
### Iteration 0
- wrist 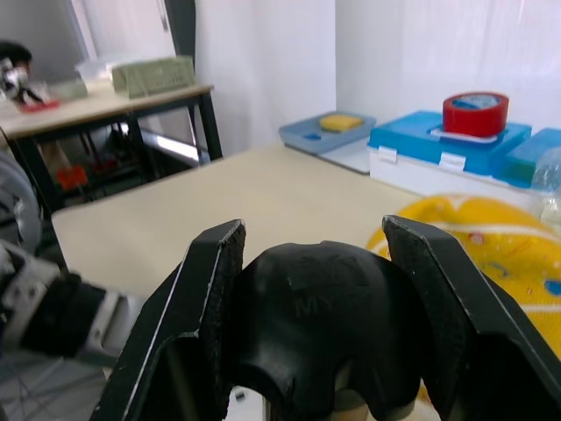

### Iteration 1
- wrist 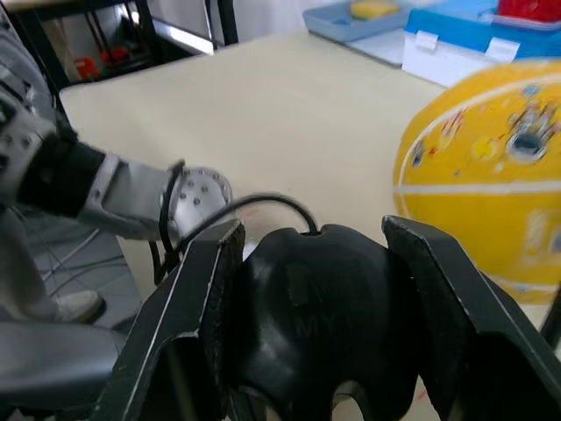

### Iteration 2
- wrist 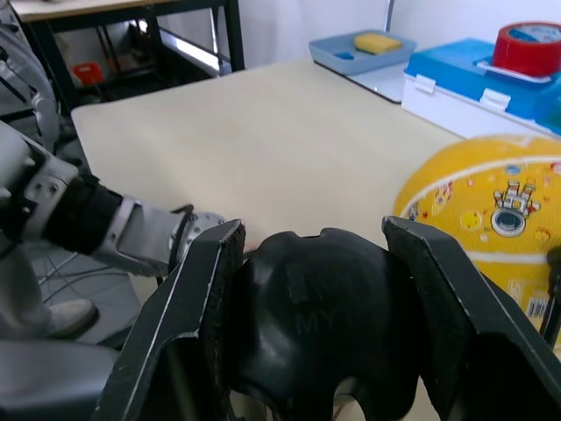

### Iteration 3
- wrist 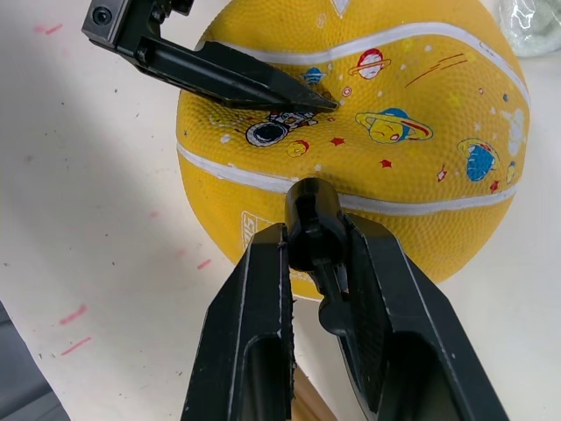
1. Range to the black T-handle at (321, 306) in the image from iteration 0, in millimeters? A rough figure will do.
Approx. 67 mm.
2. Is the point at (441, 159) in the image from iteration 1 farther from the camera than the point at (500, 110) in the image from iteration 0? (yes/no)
No.
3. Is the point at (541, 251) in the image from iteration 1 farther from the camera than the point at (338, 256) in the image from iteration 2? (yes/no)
Yes.
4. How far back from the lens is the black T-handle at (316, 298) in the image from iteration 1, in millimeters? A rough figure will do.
Approx. 71 mm.
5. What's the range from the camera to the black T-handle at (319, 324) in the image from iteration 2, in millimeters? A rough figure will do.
Approx. 68 mm.
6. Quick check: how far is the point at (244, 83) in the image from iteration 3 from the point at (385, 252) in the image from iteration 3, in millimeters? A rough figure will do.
Approx. 87 mm.
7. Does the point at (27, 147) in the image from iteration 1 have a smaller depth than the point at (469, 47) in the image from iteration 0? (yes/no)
Yes.
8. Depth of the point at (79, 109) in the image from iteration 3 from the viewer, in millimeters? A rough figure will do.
Approx. 279 mm.
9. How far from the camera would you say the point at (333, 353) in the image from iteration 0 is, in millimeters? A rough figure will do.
Approx. 61 mm.
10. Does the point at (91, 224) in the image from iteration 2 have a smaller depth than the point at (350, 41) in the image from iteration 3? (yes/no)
No.
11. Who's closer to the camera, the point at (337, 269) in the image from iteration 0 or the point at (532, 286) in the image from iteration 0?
The point at (337, 269) in the image from iteration 0.
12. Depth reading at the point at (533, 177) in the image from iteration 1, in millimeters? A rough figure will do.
Approx. 194 mm.
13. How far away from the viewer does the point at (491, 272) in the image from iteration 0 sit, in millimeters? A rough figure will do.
Approx. 252 mm.
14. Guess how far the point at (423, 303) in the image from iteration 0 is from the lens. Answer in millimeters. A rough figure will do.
Approx. 71 mm.
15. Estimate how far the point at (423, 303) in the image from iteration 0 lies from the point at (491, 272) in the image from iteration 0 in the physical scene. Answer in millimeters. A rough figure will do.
Approx. 223 mm.
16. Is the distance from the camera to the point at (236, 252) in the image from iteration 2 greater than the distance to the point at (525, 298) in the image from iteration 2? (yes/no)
No.
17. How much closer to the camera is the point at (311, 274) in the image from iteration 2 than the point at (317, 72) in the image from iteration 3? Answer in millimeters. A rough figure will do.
71 mm.
